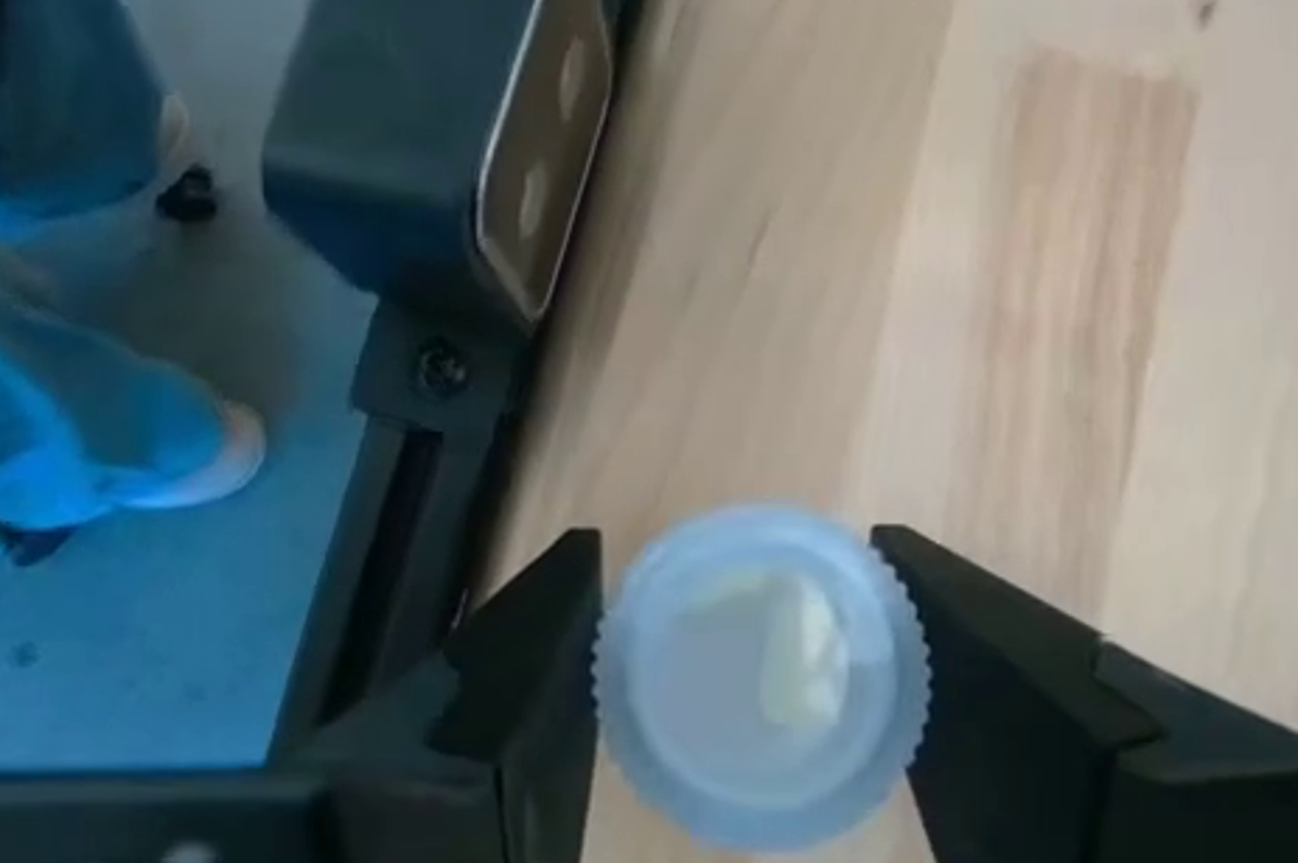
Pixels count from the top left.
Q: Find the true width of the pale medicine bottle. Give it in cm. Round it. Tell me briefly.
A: About 3 centimeters.
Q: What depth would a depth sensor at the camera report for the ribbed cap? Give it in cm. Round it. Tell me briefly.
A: 8 centimeters.
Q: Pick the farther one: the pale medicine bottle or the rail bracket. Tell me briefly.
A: That's the rail bracket.
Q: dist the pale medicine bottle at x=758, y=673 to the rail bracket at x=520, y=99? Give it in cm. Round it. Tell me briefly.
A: Approximately 7 centimeters.
